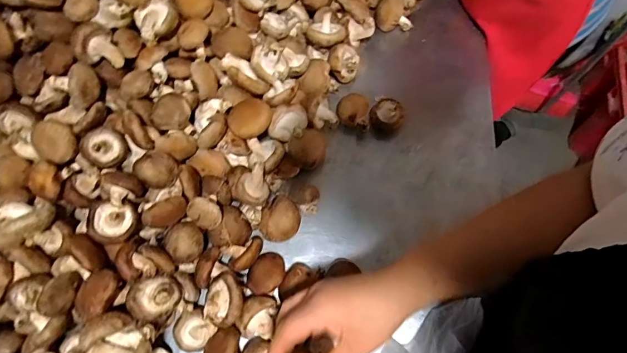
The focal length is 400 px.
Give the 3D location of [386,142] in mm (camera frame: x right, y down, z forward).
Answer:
(100, -47, 549)

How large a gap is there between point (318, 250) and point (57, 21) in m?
0.403

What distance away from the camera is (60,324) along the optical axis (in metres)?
0.403

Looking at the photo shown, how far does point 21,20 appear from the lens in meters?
0.455

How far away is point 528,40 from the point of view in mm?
633

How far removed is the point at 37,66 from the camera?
452 mm

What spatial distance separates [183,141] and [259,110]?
9.4cm

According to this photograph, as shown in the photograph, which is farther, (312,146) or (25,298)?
(312,146)

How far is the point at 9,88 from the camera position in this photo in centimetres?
45.1

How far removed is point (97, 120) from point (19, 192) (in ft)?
0.358

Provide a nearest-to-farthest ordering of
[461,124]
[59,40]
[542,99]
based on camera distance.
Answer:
[59,40] < [461,124] < [542,99]

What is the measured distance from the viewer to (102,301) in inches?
15.20

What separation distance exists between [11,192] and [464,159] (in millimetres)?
546

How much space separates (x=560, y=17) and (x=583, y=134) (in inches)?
38.44

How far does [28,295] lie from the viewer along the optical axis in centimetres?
39.3

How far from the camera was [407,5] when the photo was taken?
608 mm

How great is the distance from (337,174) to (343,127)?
0.233 feet

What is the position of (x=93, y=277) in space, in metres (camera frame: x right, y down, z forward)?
(-0.215, 0.099, 0.391)

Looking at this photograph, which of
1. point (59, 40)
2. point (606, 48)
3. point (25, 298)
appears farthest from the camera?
point (606, 48)

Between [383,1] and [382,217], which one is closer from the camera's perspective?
[382,217]

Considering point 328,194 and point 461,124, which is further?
point 461,124

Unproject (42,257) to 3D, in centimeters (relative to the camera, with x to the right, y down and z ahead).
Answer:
(-28.8, 8.6, 42.6)

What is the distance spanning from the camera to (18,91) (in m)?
0.457
